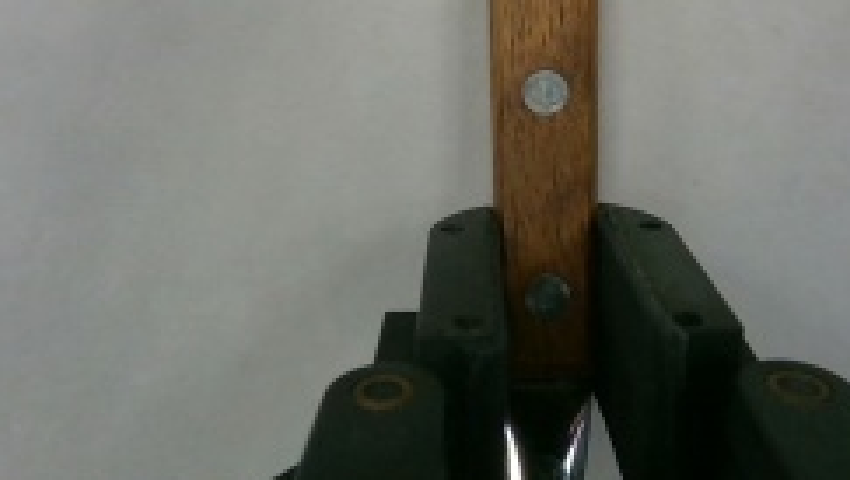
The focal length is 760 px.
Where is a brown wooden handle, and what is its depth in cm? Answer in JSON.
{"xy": [550, 204], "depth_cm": 8.6}
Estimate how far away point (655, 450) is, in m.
0.071
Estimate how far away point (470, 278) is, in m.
0.079
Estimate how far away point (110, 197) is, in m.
0.111
